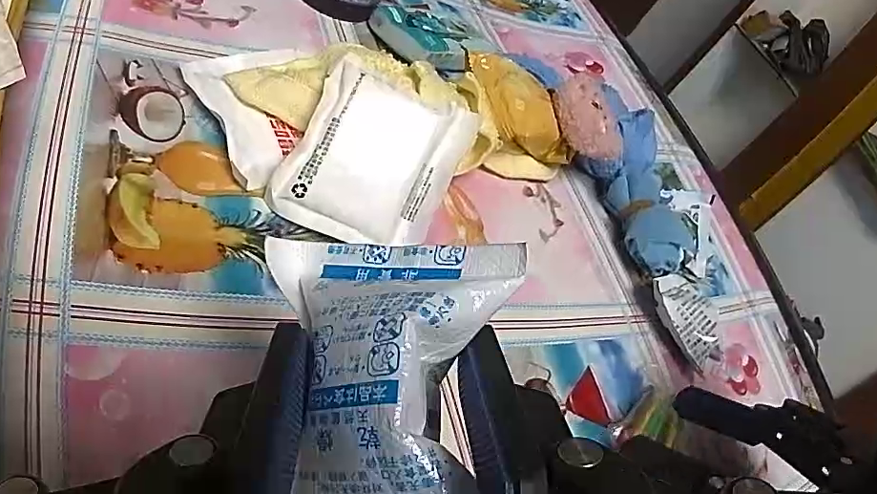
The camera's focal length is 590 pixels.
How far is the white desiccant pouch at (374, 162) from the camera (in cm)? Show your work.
Physical size: about 6.2 cm
Opposite edges: (307, 128), (442, 197)
Apparent size = sqrt((442 - 307)^2 + (197 - 128)^2) = 152 px
Distance from the camera = focal length * physical size / apparent size = 590 * 6.2 / 152 = 24.1 cm
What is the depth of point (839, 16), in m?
1.068
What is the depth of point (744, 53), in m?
1.242
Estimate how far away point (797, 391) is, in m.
0.334
